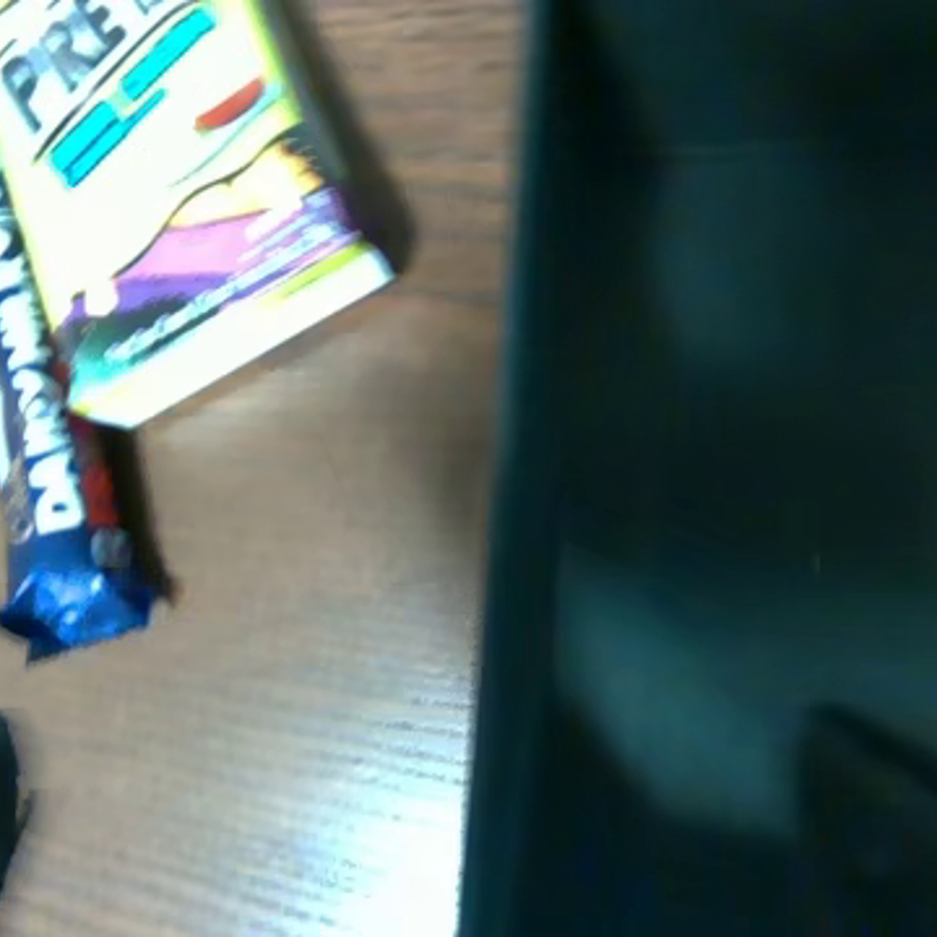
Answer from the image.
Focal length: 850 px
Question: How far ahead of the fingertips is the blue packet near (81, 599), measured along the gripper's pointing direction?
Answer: About 9.1 centimetres.

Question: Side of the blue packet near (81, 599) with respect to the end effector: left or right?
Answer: Left.

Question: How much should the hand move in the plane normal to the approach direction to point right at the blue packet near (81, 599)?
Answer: 7.2 centimetres to the left, 3.7 centimetres down.

